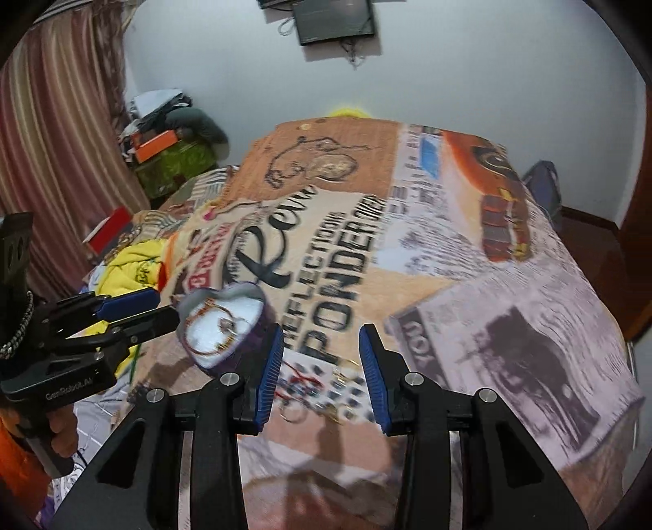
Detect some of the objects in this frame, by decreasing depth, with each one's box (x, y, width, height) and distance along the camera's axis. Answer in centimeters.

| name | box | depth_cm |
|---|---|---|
| green bag | [135, 140, 81, 60] | 133.3 |
| yellow cloth | [329, 108, 42, 10] | 120.5 |
| orange box | [136, 130, 42, 33] | 115.0 |
| yellow cloth | [84, 239, 83, 137] | 47.2 |
| gold jewelry piece | [185, 298, 56, 58] | 22.8 |
| gold jewelry piece | [333, 359, 27, 25] | 21.1 |
| gold jewelry piece | [320, 403, 21, 21] | 18.8 |

